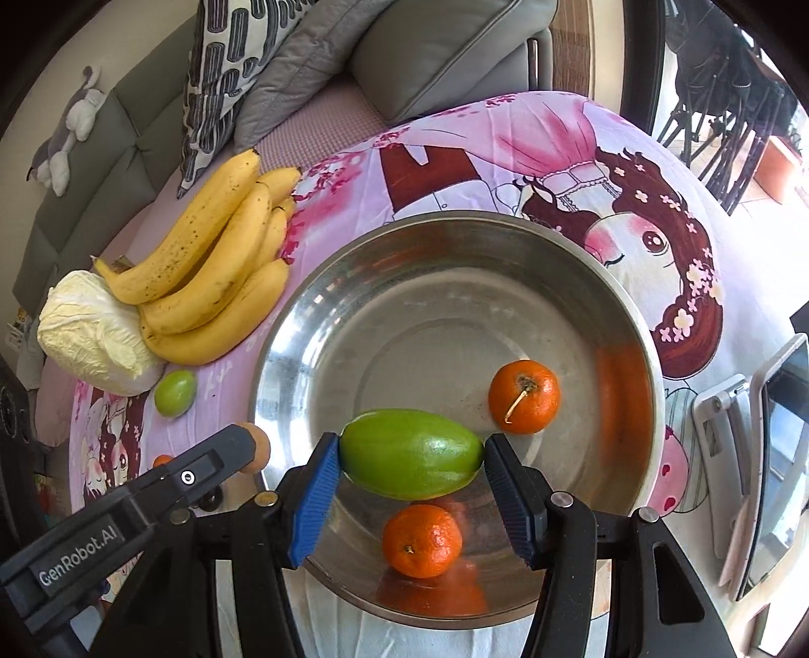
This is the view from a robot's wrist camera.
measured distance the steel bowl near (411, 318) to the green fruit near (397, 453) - 111 millimetres
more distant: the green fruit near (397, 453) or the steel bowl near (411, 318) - the steel bowl
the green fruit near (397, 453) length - 56 millimetres
